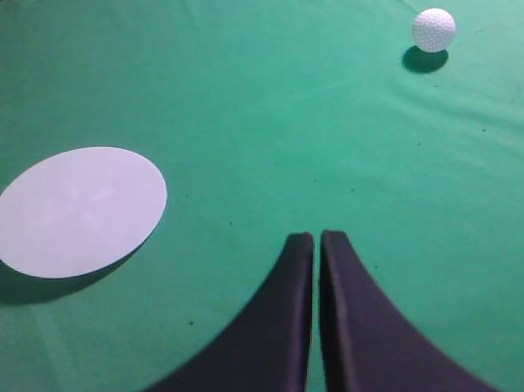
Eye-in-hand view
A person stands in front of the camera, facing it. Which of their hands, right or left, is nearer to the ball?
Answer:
left
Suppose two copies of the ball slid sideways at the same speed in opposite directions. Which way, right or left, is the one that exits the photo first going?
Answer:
right
